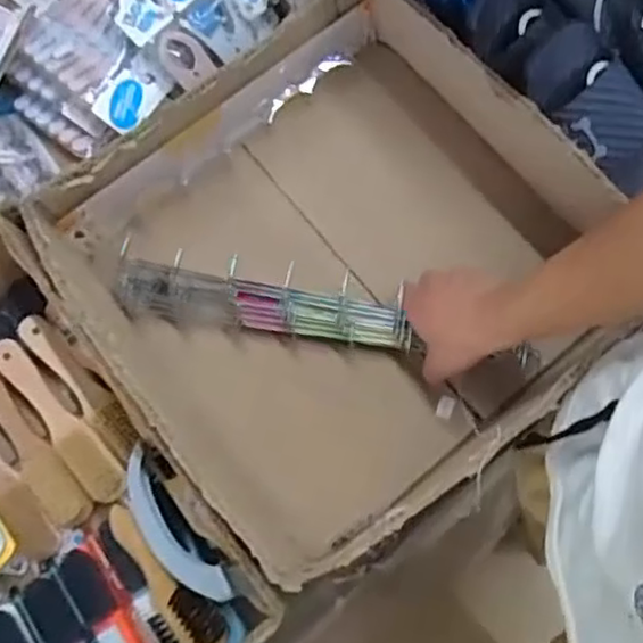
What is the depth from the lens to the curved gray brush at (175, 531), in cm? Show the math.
Edges: (130, 453), (230, 601)
True size across the line of sight ≈ 16.1 cm
Size in pixels = √((230 - 130)² + (601 - 453)²) = 179 px
Focal length ≈ 760 px
Distance = focal length × true size / size in pixels = 760 × 16.1 / 179 = 68.4 cm
